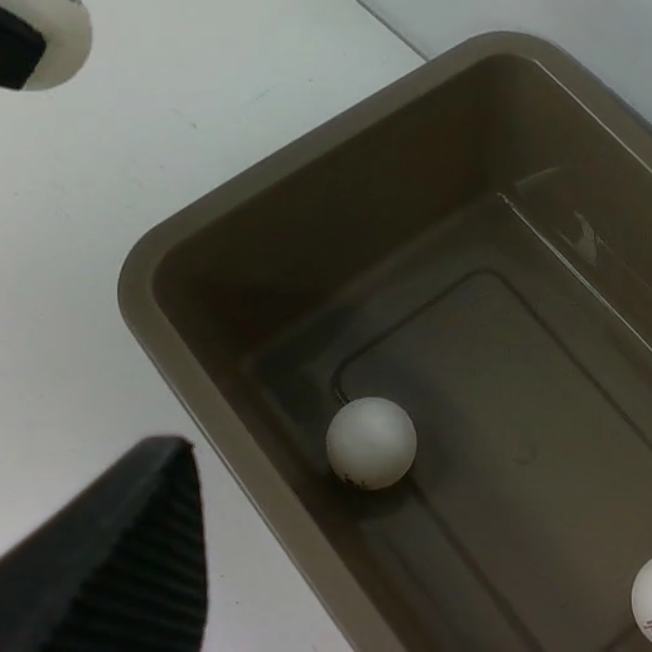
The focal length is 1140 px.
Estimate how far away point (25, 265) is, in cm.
57.7
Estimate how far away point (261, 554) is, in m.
0.507
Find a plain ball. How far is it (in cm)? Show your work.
Pixel: (370, 429)
Edge pixels: (372, 397), (372, 489)
Size in pixels = 489 - 397 = 92 px
Real size ≈ 3.9 cm
Distance = focal length × real size / size in pixels = 1140 × 3.9 / 92 = 48.3 cm
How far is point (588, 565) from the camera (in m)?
0.507
